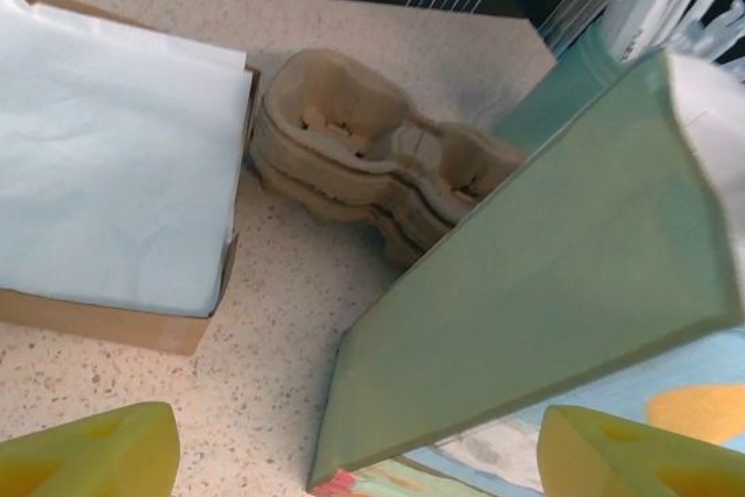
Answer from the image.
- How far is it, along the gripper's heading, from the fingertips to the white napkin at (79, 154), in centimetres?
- Something like 23.4 centimetres.
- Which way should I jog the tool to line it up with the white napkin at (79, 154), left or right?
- Confirmed: left.
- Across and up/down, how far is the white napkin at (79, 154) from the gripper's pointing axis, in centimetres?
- It's 16.8 centimetres to the left and 2.7 centimetres down in the gripper's frame.
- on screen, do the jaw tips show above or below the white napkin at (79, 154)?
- The jaw tips appear below the white napkin at (79, 154) in the image.
